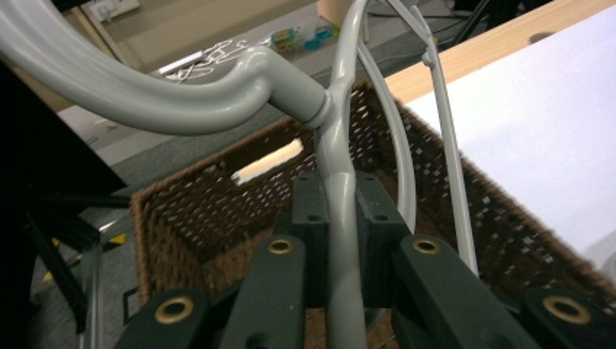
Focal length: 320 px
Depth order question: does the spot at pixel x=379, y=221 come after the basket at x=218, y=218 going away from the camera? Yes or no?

No.

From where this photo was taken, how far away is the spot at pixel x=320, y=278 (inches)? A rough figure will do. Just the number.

3

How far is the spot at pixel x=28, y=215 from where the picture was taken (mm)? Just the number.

1025

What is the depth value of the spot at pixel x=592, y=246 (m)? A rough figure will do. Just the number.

0.29

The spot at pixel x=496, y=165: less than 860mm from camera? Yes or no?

Yes.

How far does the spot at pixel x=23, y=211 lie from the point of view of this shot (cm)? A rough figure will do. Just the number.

102

